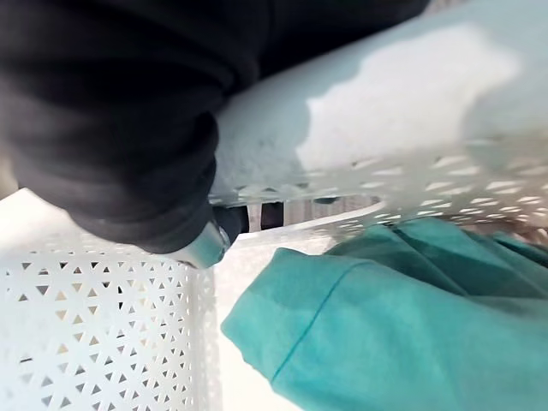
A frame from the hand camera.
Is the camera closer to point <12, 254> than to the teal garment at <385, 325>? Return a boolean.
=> False
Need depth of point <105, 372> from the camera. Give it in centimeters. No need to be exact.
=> 19 centimeters.
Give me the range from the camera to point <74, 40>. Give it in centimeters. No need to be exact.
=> 3 centimeters.
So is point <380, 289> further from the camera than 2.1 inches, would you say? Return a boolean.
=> True
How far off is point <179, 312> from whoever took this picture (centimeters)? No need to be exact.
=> 27 centimeters.
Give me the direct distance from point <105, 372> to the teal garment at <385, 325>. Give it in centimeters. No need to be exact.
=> 20 centimeters.
